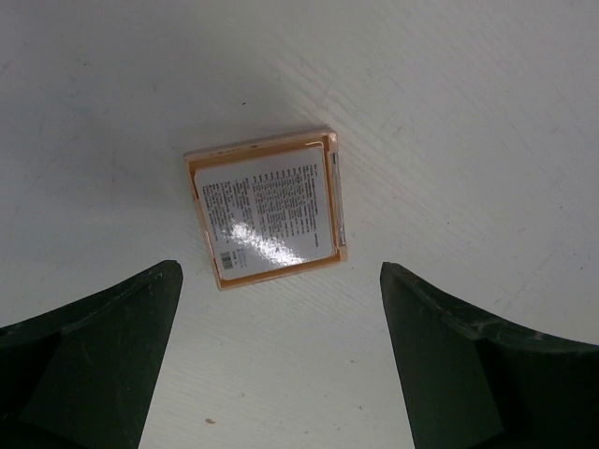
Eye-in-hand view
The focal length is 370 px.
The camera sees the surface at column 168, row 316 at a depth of 13.9 cm.
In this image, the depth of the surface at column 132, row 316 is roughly 10.7 cm.
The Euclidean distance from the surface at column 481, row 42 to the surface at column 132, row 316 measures 18.8 cm.
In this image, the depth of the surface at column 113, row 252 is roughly 17.9 cm.
